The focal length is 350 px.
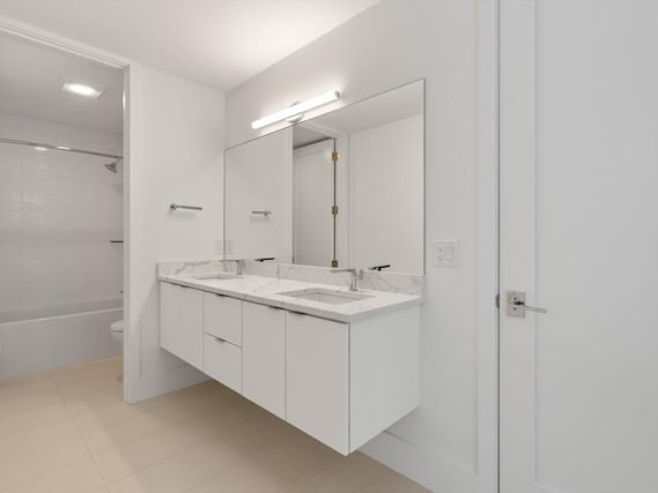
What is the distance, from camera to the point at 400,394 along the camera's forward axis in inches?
61.2

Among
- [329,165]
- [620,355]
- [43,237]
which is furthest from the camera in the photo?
[43,237]

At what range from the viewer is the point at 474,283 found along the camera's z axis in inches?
59.2

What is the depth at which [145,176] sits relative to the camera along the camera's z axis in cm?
244

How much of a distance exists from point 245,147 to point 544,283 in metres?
2.20

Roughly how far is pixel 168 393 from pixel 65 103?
2660mm

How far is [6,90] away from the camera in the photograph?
107 inches

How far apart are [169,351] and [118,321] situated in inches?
35.4

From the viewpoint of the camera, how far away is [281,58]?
94.0 inches

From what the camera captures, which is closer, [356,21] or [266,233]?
[356,21]

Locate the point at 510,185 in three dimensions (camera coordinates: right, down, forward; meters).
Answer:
(0.71, -0.24, 1.41)

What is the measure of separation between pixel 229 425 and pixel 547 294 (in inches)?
73.4

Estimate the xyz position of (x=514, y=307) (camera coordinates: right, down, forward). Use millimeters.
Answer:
(720, 239, 1400)

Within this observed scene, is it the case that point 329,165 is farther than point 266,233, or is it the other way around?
point 266,233

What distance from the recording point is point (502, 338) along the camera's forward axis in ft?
4.69

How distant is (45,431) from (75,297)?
2023 mm

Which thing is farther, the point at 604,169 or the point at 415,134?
the point at 415,134

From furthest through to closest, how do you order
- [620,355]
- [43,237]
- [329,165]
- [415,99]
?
1. [43,237]
2. [329,165]
3. [415,99]
4. [620,355]

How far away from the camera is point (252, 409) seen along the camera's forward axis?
233 centimetres

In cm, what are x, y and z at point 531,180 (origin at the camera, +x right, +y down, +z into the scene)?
(76, -25, 136)

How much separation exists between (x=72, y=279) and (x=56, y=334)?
85cm

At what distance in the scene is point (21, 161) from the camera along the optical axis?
3.28 m

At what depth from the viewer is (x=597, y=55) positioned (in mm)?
1234
